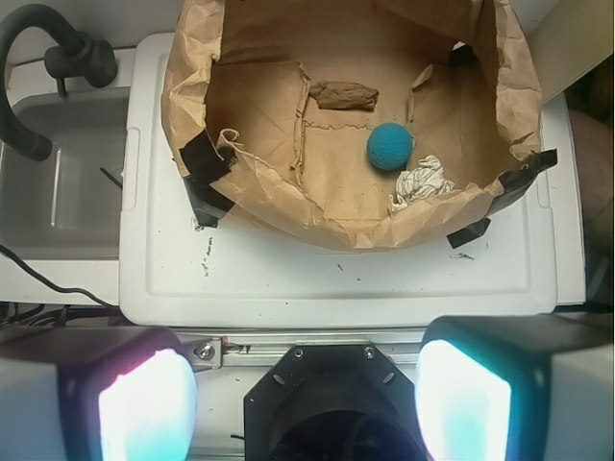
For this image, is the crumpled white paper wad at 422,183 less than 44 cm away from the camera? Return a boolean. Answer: true
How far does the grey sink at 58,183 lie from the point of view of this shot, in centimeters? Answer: The depth is 37.2 cm.
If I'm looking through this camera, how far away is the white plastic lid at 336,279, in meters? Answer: Approximately 0.280 m.
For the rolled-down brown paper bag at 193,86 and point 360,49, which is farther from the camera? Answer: Point 360,49 lies farther out.
